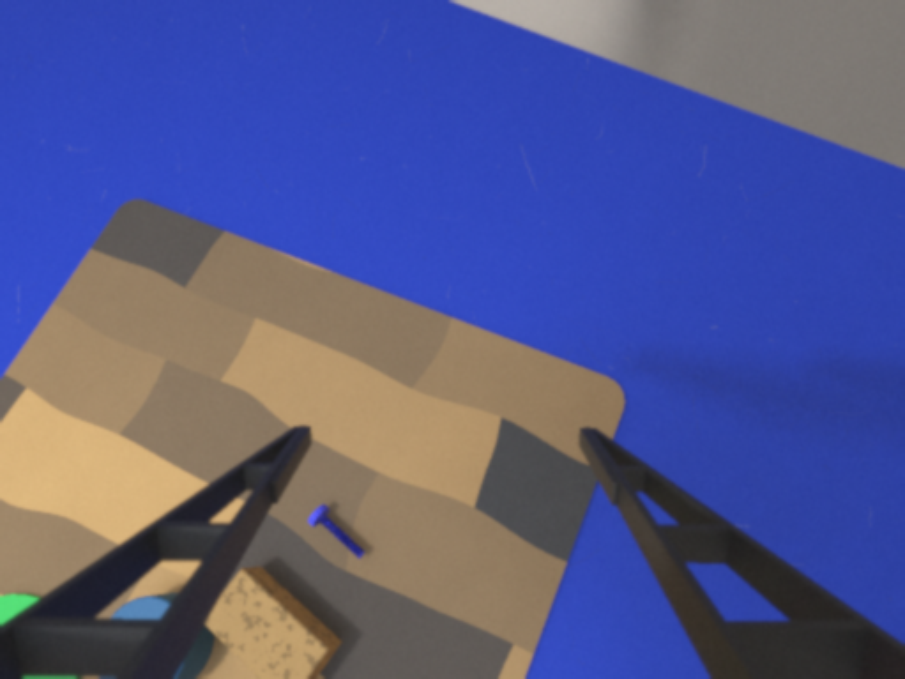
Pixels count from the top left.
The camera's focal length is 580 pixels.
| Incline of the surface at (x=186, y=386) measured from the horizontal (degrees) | 0 degrees |
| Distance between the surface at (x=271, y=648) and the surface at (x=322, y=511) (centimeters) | 6.4 cm |
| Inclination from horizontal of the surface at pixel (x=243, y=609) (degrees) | 0 degrees |
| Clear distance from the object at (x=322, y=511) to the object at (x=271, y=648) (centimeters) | 3.3 cm |
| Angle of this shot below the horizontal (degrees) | 69 degrees |
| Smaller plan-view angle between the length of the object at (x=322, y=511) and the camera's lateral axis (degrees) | 39 degrees |
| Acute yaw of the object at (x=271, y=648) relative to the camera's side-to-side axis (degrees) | 37 degrees |
